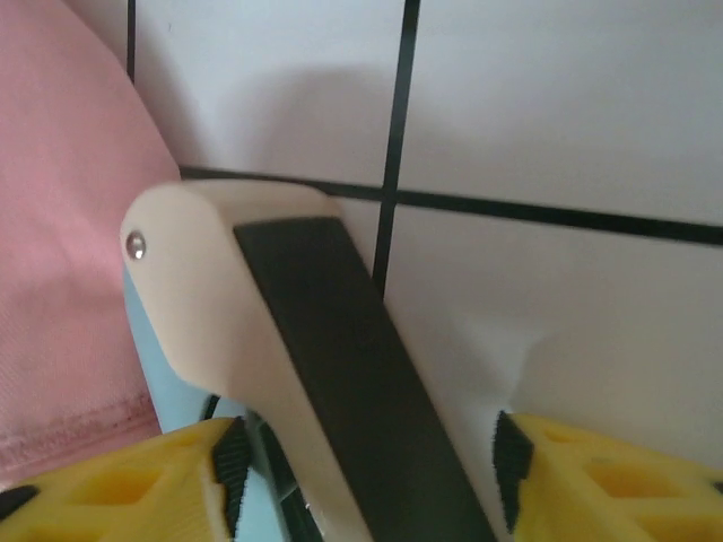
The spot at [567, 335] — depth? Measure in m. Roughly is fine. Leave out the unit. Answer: 0.09
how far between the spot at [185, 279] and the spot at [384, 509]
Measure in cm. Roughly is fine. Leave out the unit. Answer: 6
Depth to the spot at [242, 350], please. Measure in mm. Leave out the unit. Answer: 85
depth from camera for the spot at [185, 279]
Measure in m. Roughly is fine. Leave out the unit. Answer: 0.09
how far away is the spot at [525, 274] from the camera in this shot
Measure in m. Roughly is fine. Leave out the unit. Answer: 0.10
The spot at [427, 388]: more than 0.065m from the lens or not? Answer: yes
